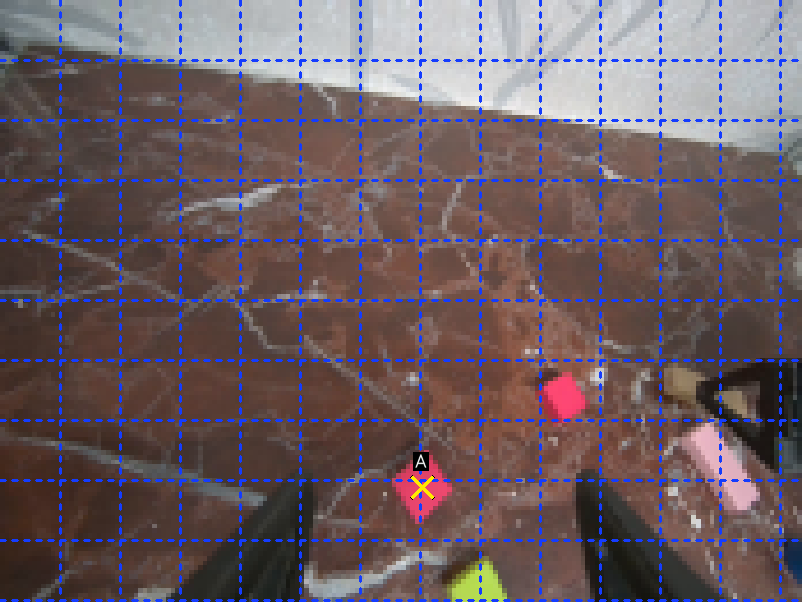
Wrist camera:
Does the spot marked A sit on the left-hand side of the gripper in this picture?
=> Yes
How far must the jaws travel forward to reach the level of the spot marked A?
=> 0.088 m.
